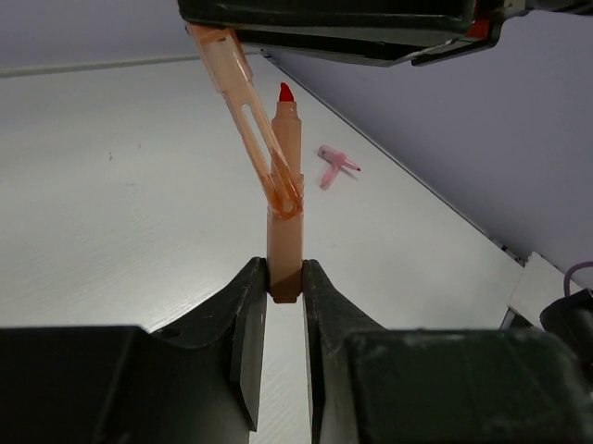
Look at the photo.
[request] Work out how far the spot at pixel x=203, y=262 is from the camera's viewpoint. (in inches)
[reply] approx. 15.9 in
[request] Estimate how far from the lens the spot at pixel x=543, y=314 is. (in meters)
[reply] approx. 0.399 m
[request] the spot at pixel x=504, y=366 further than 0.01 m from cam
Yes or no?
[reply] yes
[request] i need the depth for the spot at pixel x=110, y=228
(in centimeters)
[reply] approx. 39.0 cm
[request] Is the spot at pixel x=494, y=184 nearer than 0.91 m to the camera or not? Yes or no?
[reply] yes
